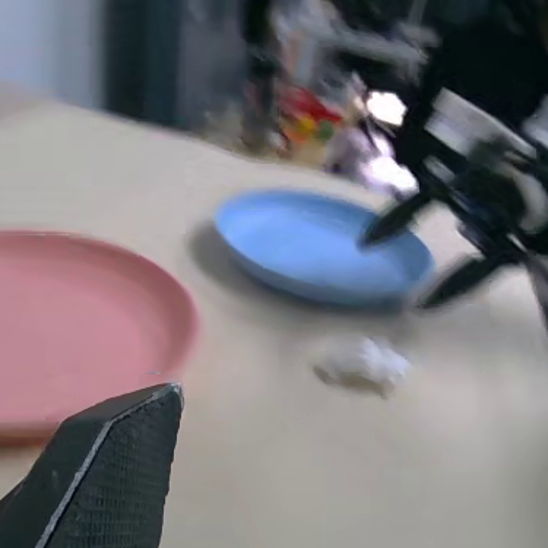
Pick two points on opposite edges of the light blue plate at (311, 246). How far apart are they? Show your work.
Physical size ≈ 18.2 cm
Edges: (216, 222), (428, 276)
Size in the image = √((428 − 216)² + (276 − 222)²) = 219 px
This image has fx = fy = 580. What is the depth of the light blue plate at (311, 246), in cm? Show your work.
Distance = focal length × physical size / size in the image = 580 × 18.2 / 219 = 48.2 cm
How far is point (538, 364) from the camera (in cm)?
42.5
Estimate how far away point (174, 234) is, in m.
0.473
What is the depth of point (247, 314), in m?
0.398
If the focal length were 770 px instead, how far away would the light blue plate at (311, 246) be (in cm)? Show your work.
Distance = focal length × physical size / size in the image = 770 × 18.2 / 219 = 64.0 cm
